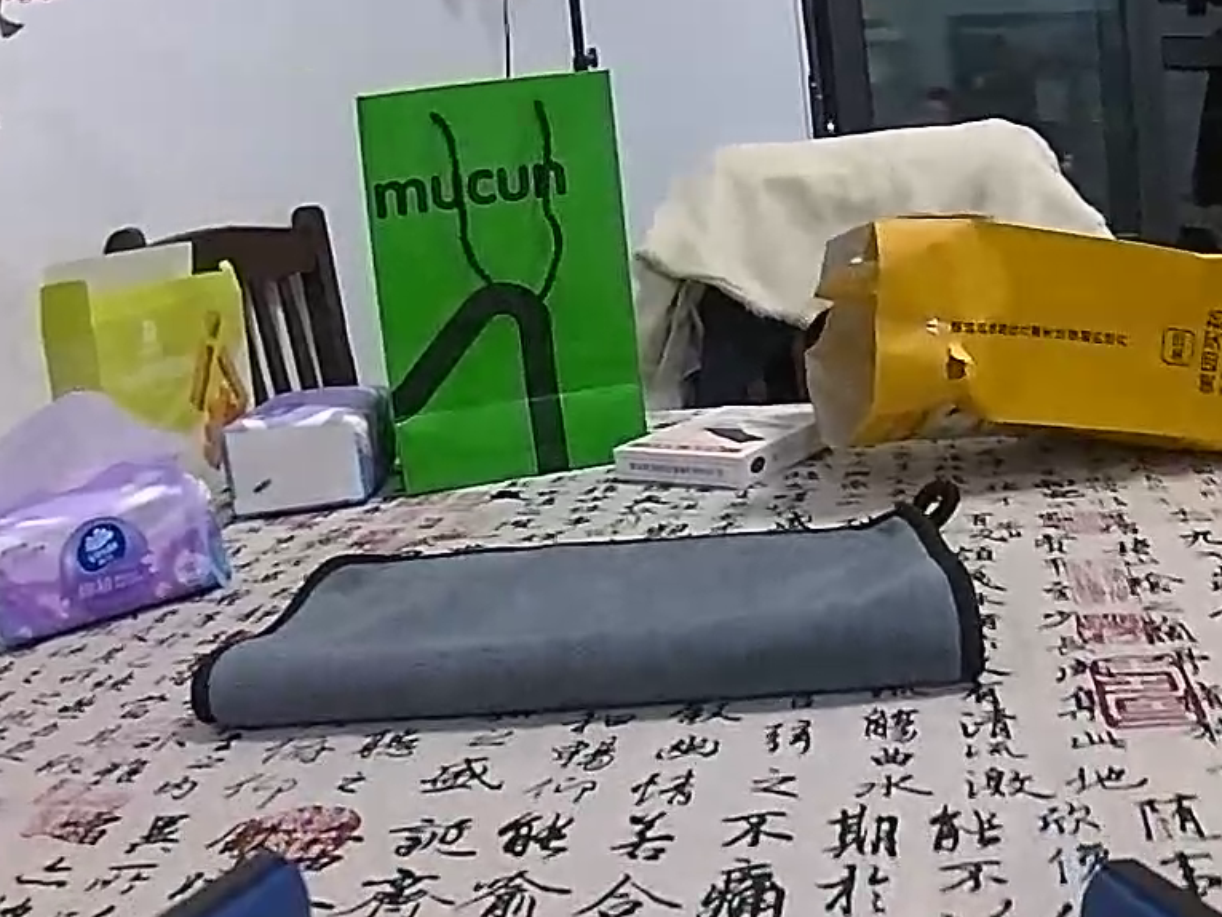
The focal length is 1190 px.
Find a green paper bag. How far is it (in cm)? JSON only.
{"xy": [497, 203], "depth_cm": 75.3}
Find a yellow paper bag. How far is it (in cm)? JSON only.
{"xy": [957, 318], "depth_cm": 61.2}
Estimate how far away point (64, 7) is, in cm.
102.7
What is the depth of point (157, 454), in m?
0.60
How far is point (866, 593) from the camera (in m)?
0.43
